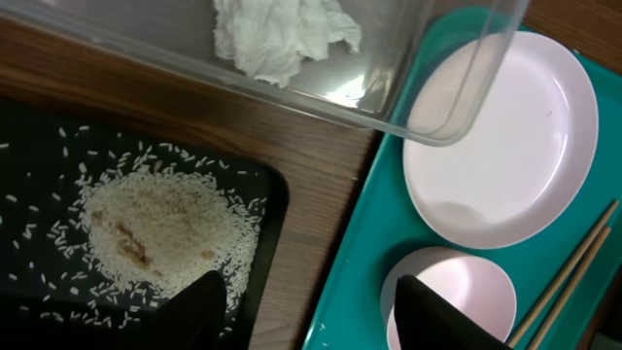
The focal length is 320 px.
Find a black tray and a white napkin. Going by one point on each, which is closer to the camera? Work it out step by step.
Black tray: at (33, 161), depth: about 22.5 cm
White napkin: at (270, 32), depth: about 20.2 cm
Comparison: 20.2 < 22.5
Closer: white napkin
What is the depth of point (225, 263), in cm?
26.8
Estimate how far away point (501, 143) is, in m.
0.289
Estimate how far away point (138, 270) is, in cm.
25.4
